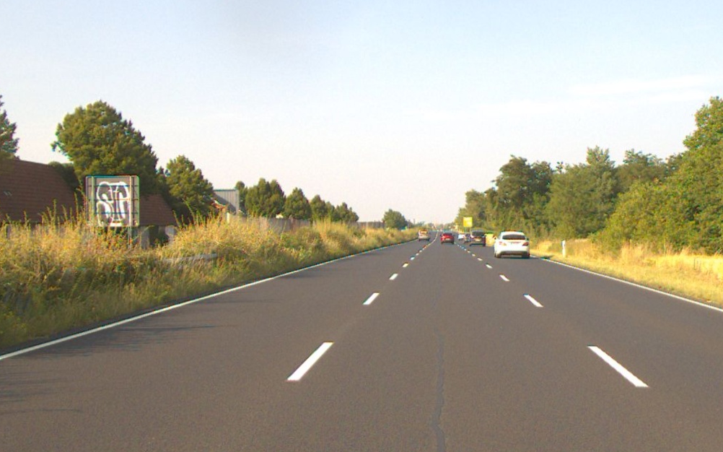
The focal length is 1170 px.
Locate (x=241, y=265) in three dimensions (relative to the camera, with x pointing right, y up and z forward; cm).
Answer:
(-361, -113, 3568)

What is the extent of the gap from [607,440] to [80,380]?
571 cm

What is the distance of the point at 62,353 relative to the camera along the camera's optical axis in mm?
14299

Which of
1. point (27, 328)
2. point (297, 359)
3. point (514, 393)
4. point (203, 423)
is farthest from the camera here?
point (27, 328)

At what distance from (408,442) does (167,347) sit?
7303 mm

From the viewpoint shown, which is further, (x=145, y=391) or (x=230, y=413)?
(x=145, y=391)

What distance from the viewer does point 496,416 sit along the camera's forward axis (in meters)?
9.40

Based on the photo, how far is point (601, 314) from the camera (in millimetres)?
20552

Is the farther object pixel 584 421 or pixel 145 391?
pixel 145 391

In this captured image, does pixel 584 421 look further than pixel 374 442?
Yes

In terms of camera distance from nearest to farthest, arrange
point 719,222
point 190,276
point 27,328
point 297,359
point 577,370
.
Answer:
point 577,370, point 297,359, point 27,328, point 190,276, point 719,222

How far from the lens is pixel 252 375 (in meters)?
12.2

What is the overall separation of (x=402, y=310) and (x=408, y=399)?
1109 centimetres

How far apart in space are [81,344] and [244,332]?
8.51 feet

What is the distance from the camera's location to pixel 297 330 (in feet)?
56.9

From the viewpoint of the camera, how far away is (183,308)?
2183 cm

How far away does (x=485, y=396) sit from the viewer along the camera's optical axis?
10.6 meters

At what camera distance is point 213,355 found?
45.8 feet

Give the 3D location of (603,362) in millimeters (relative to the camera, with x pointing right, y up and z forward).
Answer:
(2710, -1464, 12889)

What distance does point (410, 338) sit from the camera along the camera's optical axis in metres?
16.1

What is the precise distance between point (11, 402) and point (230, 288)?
17.8 m

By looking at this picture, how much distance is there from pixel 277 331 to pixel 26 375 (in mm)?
5576

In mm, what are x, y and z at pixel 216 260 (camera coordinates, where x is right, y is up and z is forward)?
(-4144, -945, 34073)
